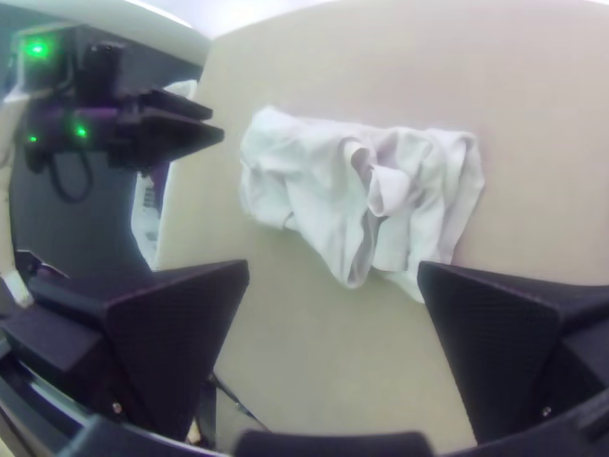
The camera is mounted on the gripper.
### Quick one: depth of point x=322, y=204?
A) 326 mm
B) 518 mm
A

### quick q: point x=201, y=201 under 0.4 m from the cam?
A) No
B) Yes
A

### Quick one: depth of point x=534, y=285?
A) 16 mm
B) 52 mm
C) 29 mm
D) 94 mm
B

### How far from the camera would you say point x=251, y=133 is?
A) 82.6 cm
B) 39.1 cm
B

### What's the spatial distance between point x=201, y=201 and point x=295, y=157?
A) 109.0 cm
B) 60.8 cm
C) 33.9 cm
C

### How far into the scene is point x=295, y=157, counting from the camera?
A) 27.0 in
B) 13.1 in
B

